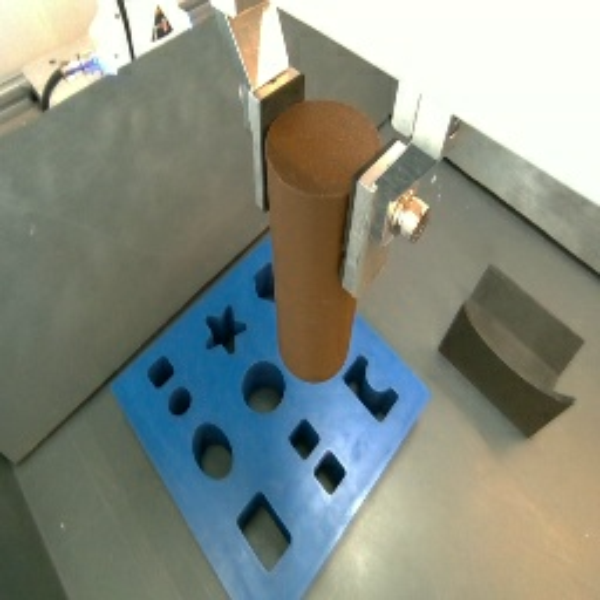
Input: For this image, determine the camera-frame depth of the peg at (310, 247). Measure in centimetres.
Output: 13 cm.
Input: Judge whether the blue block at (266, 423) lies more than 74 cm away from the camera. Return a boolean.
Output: False
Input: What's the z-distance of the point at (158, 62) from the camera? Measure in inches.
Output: 16 in.
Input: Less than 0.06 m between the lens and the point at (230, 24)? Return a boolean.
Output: False
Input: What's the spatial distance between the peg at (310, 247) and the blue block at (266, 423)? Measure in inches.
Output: 10 in.
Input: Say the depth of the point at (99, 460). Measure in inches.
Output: 15 in.
